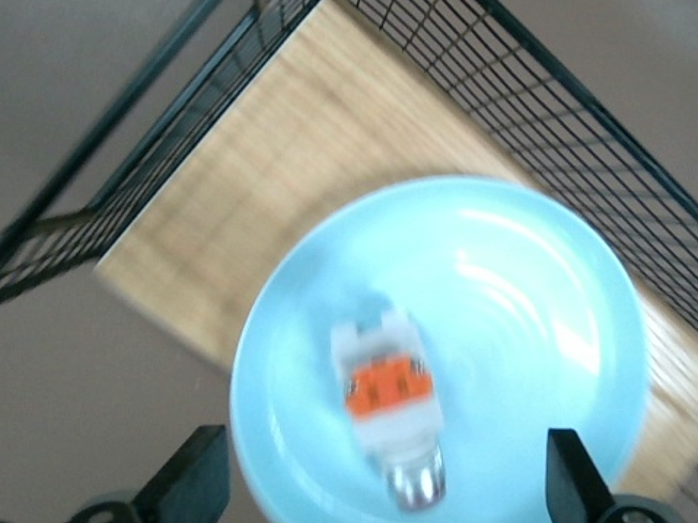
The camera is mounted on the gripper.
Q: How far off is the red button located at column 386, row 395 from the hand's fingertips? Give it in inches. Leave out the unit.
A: 2.2
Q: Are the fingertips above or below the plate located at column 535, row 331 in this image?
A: below
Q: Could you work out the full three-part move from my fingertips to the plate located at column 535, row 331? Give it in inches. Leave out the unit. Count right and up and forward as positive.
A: 2.5, 0.6, 3.9
